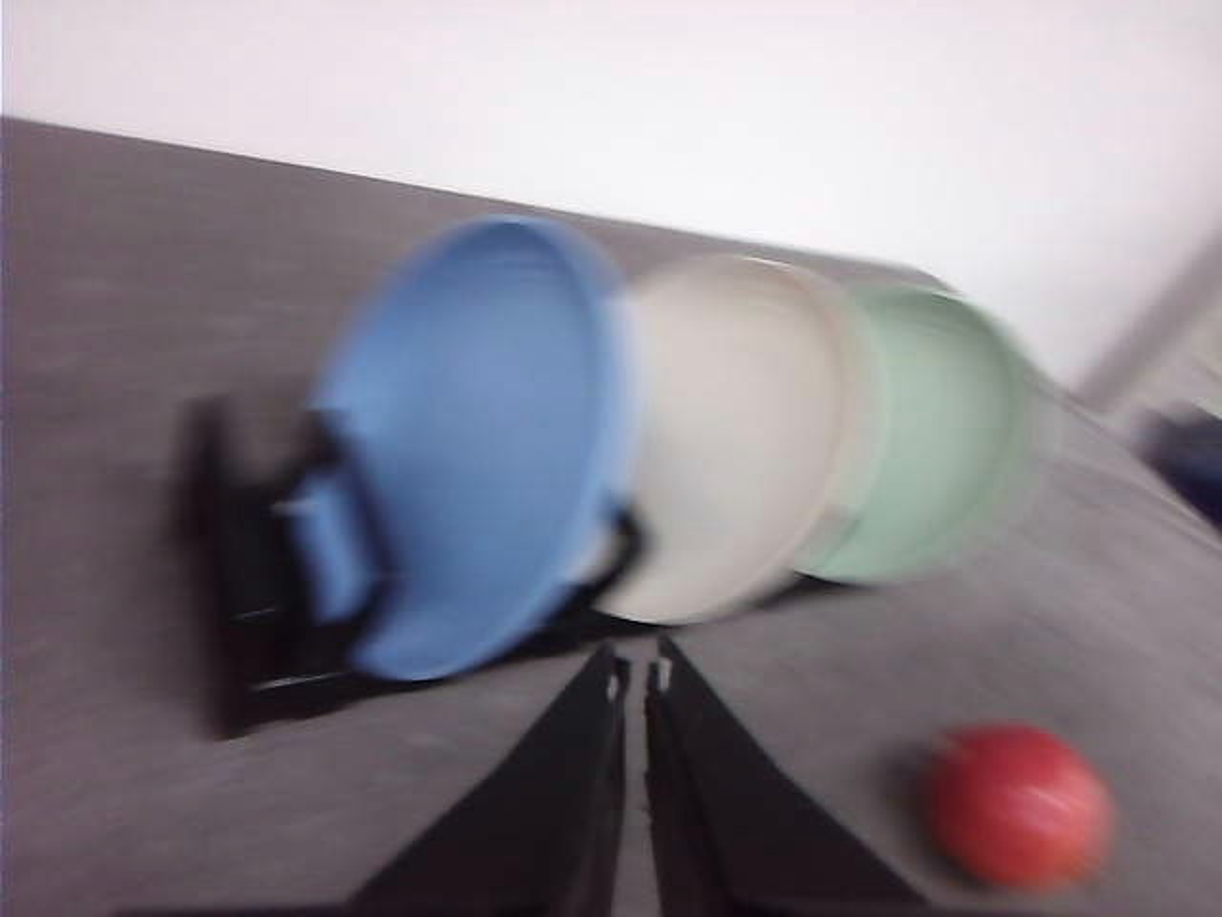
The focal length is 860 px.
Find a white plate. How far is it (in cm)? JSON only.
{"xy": [745, 342], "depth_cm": 48.9}
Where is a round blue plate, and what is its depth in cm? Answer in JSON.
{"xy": [472, 390], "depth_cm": 42.2}
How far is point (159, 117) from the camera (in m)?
0.644
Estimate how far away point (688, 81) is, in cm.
81.7
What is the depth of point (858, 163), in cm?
98.7
